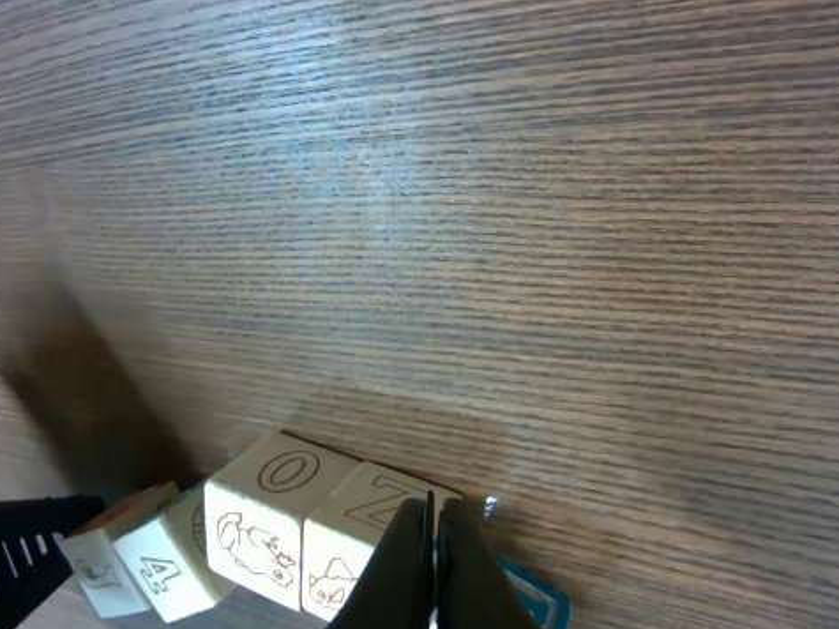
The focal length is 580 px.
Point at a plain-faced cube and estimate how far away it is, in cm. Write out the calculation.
Pixel: (347, 522)
Edges: (302, 583), (412, 477)
Apparent size = sqrt((412 - 302)**2 + (583 - 477)**2) = 153 px
Real size ~ 3.7 cm
Distance from the camera = focal length * real size / apparent size = 580 * 3.7 / 153 = 14.0 cm
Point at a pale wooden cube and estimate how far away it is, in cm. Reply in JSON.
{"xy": [265, 492], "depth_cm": 14.3}
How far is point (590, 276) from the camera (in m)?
0.12
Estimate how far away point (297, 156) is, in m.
0.14
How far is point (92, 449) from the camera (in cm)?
21.3
